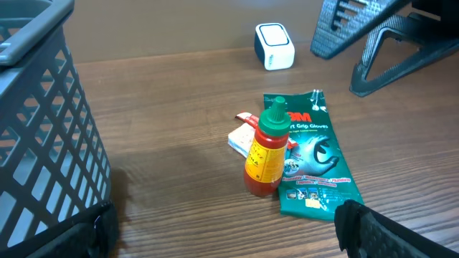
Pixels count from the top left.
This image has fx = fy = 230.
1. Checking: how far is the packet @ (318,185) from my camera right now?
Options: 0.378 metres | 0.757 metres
0.378 metres
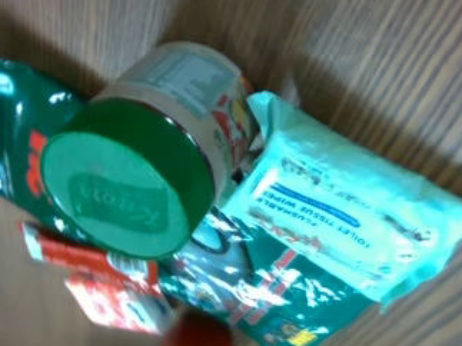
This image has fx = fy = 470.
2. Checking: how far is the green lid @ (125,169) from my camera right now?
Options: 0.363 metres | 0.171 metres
0.171 metres
